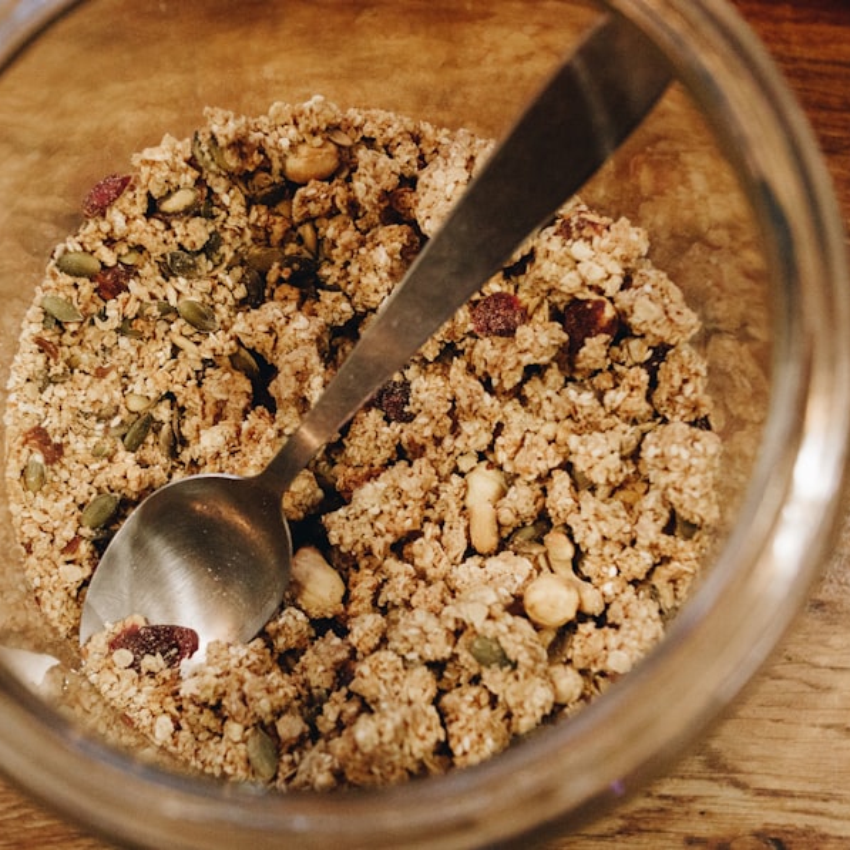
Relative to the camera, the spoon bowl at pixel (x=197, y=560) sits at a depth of 25 cm.
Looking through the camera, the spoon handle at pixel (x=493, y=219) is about 21 cm away.
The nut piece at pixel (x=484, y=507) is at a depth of 24 cm.
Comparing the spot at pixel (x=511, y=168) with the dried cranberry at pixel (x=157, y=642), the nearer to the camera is the spot at pixel (x=511, y=168).
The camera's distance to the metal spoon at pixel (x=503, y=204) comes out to 21 cm.
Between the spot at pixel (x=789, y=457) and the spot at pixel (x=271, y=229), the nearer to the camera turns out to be the spot at pixel (x=789, y=457).
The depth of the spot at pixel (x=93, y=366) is 25 cm.
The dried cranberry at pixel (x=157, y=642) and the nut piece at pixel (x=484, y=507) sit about 7 cm from each other.
